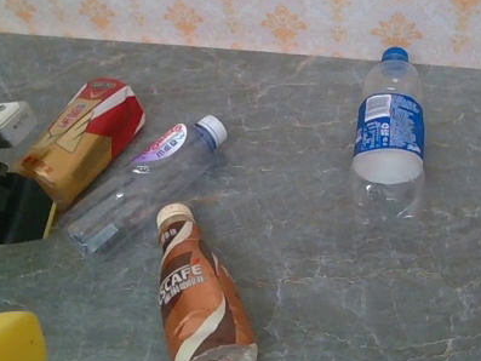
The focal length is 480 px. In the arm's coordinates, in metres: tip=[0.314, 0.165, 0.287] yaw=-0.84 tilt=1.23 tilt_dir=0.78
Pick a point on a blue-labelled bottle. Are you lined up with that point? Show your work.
Blue-labelled bottle: pixel (389, 131)
Where the gripper would land if it went straight down: below the image
Gap right in the image ≈ 0.075 m
Gap up in the image ≈ 0.277 m
Image right, in the arm's axes = (cos(yaw), sin(yaw)) = (cos(-0.84), sin(-0.84)) = (0.667, -0.745)
Image up, in the arm's axes = (-sin(yaw), cos(yaw)) = (0.745, 0.667)
Move = gap right × image right + gap up × image up = 0.075 × (0.667, -0.745) + 0.277 × (0.745, 0.667) = (0.256, 0.129) m
Goal = tip + move = (0.314, 0.165) + (0.256, 0.129) = (0.570, 0.294) m
Length of the move = √(0.256² + 0.129²) = 0.287 m
Lined up (within 0.02 m)? 0.287 ≥ 0.02, so no
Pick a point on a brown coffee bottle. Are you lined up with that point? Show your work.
Brown coffee bottle: pixel (201, 299)
Where the gripper would land if it went straight down: below the image
Gap right in the image ≈ -0.081 m
Gap up in the image ≈ 0.121 m
Image right, in the arm's axes = (cos(yaw), sin(yaw)) = (cos(-0.84), sin(-0.84)) = (0.667, -0.745)
Image up, in the arm's axes = (-sin(yaw), cos(yaw)) = (0.745, 0.667)
Move = gap right × image right + gap up × image up = -0.081 × (0.667, -0.745) + 0.121 × (0.745, 0.667) = (0.036, 0.141) m
Goal = tip + move = (0.314, 0.165) + (0.036, 0.141) = (0.350, 0.306) m
Length of the move = √(0.036² + 0.141²) = 0.146 m
Lined up (within 0.02 m)? 0.146 ≥ 0.02, so no
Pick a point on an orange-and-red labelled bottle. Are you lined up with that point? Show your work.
Orange-and-red labelled bottle: pixel (84, 136)
Where the gripper would land if it went straight down: below the image
Gap right in the image ≈ -0.219 m
Gap up in the image ≈ 0.301 m
Image right, in the arm's axes = (cos(yaw), sin(yaw)) = (cos(-0.84), sin(-0.84)) = (0.667, -0.745)
Image up, in the arm's axes = (-sin(yaw), cos(yaw)) = (0.745, 0.667)
Move = gap right × image right + gap up × image up = -0.219 × (0.667, -0.745) + 0.301 × (0.745, 0.667) = (0.078, 0.364) m
Goal = tip + move = (0.314, 0.165) + (0.078, 0.364) = (0.392, 0.529) m
Length of the move = √(0.078² + 0.364²) = 0.372 m
Lined up (within 0.02 m)? 0.372 ≥ 0.02, so no
